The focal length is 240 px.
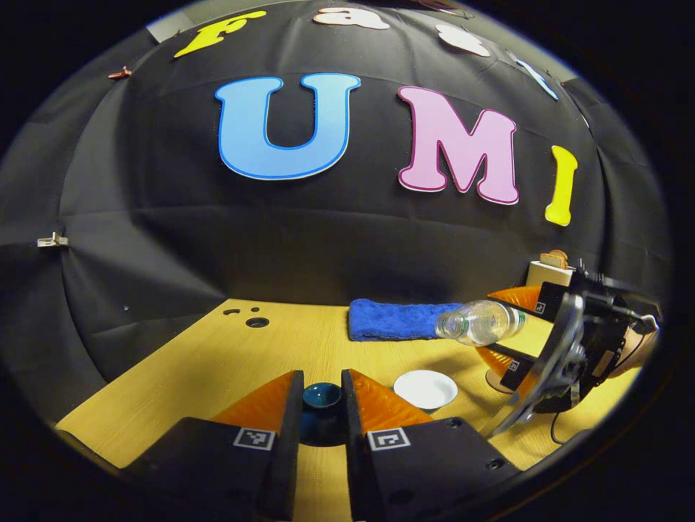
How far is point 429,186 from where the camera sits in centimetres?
46.6

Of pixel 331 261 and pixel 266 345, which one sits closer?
pixel 266 345

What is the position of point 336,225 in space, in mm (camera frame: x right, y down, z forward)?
(-23, -88, 493)

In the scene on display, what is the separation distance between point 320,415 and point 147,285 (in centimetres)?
63.1

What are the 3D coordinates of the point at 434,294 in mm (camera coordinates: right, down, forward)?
(233, 99, 579)

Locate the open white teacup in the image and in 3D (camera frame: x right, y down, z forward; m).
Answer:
(426, 388), at (0.104, 0.177, 0.236)

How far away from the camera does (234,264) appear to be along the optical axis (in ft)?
1.730

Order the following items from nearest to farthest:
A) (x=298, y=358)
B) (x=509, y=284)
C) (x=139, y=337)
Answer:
(x=298, y=358) < (x=139, y=337) < (x=509, y=284)

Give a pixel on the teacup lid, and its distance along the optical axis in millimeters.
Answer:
(321, 395), 116 millimeters

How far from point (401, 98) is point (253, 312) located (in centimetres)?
68.9

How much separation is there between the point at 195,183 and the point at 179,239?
16.7 centimetres

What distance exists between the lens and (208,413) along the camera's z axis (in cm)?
18.2

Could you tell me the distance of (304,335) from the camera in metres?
0.444

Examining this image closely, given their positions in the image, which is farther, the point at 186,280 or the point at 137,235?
the point at 186,280

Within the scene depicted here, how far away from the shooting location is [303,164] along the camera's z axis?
42.2 centimetres

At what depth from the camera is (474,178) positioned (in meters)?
0.460

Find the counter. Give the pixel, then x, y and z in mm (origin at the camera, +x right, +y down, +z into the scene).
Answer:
(259, 362), at (-138, 188, 322)

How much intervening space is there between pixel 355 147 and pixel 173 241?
19.90 inches

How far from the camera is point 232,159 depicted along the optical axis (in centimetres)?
39.2

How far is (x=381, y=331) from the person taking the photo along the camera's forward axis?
1.440ft
